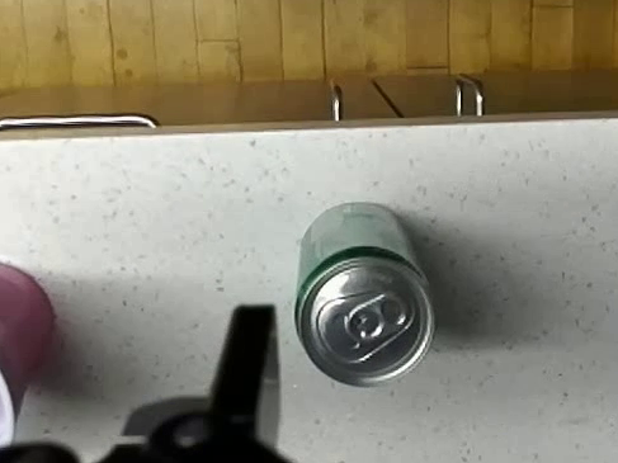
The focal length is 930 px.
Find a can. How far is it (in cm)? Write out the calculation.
Pixel: (364, 313)
Edge pixels: (296, 303), (428, 284)
Size in the image = sqrt((428 - 296)^2 + (303 - 284)^2) = 133 px
Physical size ≈ 5.2 cm
Distance = focal length * physical size / size in the image = 930 * 5.2 / 133 = 36.4 cm
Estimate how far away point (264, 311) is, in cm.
15.5
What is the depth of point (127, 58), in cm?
132.0
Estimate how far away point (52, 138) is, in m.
0.44
